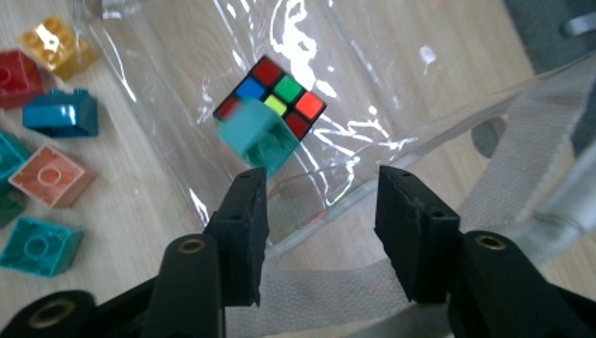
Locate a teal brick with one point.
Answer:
[256,138]

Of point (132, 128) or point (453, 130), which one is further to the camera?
point (453, 130)

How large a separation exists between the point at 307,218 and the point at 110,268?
0.495 ft

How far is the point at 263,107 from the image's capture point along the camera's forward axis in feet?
0.628

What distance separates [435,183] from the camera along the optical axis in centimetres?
28.5

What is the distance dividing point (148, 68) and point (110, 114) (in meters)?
0.047

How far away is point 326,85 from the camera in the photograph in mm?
275

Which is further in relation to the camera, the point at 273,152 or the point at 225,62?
the point at 225,62

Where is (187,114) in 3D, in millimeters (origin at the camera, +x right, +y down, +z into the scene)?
(-89, -44, 247)

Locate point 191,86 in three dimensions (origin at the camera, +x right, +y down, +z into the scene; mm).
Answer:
(-87, -67, 250)

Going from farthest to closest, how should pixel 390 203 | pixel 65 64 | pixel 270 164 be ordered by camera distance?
pixel 65 64, pixel 270 164, pixel 390 203

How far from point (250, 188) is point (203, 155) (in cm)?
16.9

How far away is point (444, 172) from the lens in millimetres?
289

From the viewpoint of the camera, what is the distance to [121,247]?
0.735 ft

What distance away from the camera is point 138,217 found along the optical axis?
0.751 feet

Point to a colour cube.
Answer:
(288, 90)

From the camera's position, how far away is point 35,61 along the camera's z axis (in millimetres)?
227

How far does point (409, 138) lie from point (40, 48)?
299mm

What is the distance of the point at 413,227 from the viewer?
0.242 ft
